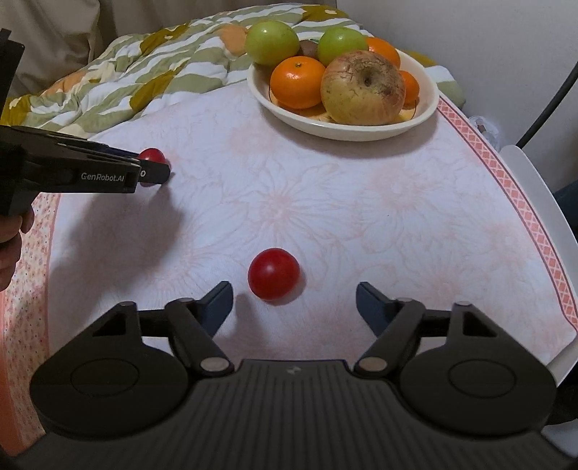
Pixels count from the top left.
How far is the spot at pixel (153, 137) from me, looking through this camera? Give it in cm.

25.8 centimeters

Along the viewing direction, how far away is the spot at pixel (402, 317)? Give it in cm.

8.0 centimeters

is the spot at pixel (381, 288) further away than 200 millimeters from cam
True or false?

false

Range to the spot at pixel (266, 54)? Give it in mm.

231 millimeters

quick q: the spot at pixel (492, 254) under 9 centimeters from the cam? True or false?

false

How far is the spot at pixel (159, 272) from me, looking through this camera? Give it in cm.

18.5 centimeters

